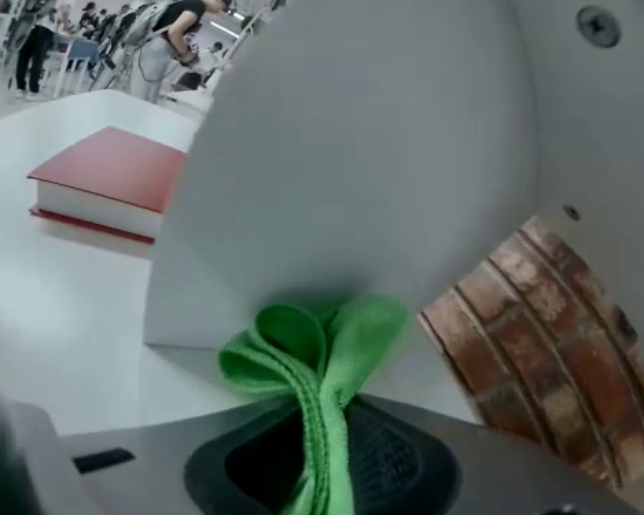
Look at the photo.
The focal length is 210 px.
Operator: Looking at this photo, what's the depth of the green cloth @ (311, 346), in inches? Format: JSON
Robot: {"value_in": 4.0}
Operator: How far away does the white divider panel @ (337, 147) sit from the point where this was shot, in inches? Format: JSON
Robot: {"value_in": 2.5}
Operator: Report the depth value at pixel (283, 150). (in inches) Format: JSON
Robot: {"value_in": 2.4}
